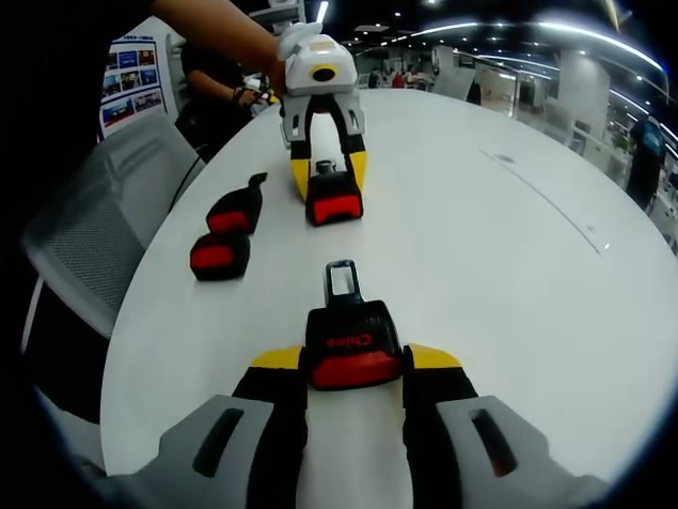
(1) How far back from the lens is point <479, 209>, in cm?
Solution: 21.5 centimeters.
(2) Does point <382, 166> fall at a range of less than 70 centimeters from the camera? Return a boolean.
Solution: True
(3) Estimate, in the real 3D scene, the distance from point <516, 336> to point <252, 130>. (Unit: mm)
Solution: 819 millimeters.
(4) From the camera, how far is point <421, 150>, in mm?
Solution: 348 millimeters.
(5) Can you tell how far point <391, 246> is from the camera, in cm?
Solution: 18.9 centimeters.
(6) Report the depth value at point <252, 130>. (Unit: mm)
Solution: 641 millimeters.
